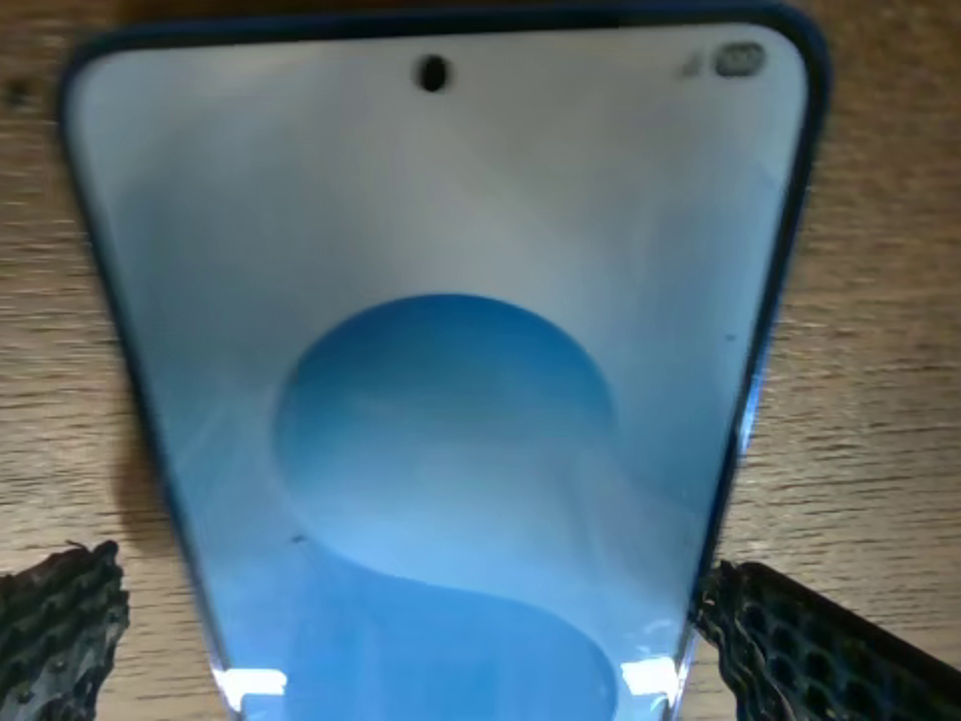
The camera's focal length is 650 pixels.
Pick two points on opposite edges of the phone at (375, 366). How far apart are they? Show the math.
Actual size ≈ 7.5 cm
Edge pixels: (129, 369), (762, 362)
Apparent size = sqrt((762 - 129)^2 + (369 - 362)^2) = 633 px
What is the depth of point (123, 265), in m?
0.07
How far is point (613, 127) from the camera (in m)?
0.06
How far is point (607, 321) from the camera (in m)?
0.07
